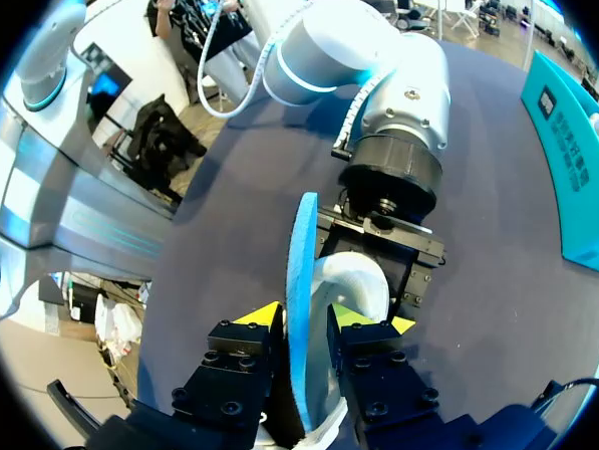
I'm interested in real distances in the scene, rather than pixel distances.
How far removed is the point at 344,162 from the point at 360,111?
0.073 m

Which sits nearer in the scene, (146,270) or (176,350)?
(176,350)

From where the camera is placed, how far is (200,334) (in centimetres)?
24.7

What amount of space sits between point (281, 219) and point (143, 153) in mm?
1798

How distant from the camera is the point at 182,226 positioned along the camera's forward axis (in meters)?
0.329

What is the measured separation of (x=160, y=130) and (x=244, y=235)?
1671 mm

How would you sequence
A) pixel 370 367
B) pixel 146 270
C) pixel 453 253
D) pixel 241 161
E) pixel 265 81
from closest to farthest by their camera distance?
pixel 370 367
pixel 453 253
pixel 265 81
pixel 241 161
pixel 146 270

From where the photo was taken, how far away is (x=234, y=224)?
11.40 inches

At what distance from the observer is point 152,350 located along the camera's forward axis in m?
0.265

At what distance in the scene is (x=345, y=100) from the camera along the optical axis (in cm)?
31.1

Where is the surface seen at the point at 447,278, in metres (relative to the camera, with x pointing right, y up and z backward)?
(0.156, -0.057, -0.178)

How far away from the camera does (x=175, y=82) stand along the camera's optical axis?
1993 millimetres

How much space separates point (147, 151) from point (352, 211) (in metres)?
1.858

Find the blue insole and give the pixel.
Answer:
(300,269)

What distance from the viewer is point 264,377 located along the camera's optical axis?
0.065 m

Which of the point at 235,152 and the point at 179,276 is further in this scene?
the point at 235,152

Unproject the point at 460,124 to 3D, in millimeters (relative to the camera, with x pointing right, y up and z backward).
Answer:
(246, 157, -228)

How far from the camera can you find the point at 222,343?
0.240ft
